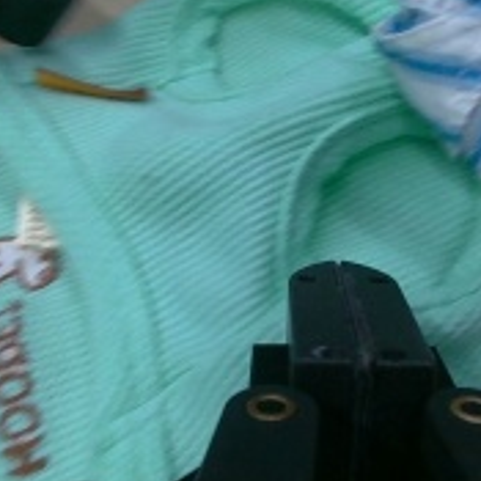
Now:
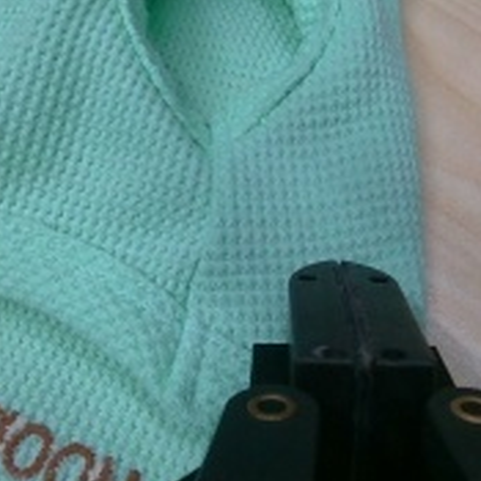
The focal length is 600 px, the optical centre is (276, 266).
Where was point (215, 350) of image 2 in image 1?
out of view
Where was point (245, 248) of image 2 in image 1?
hidden
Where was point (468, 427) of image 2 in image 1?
on the gripper
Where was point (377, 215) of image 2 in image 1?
hidden
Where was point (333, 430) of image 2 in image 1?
on the gripper
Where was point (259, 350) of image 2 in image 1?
on the gripper
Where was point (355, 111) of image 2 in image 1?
hidden
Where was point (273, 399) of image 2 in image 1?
on the gripper
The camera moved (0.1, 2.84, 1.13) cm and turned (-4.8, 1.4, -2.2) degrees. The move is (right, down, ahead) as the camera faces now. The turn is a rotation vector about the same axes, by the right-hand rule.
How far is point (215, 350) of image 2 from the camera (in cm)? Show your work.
Match in image 1: out of view, so can't triangulate
Estimated depth ≈ 9.3 cm
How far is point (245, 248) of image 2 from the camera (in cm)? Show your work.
Match in image 1: hidden, so can't triangulate
Estimated depth ≈ 9.9 cm
